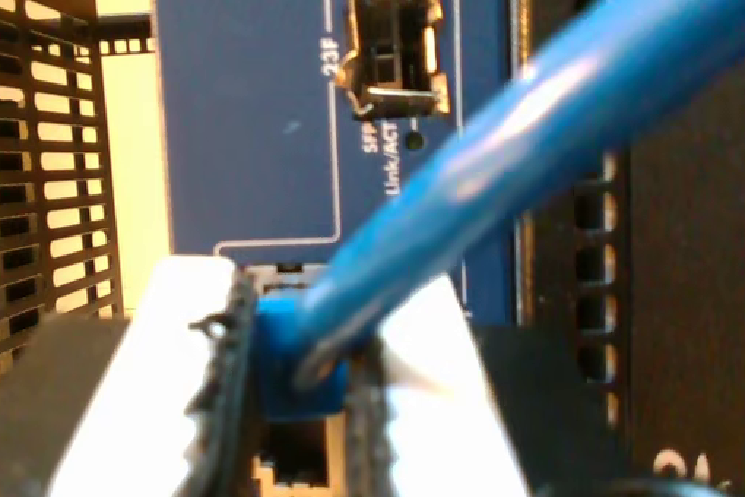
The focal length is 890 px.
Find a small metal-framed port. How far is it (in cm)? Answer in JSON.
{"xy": [390, 76], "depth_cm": 10.9}
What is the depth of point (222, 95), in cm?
11.2
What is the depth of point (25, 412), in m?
0.076
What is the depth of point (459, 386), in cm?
7.9
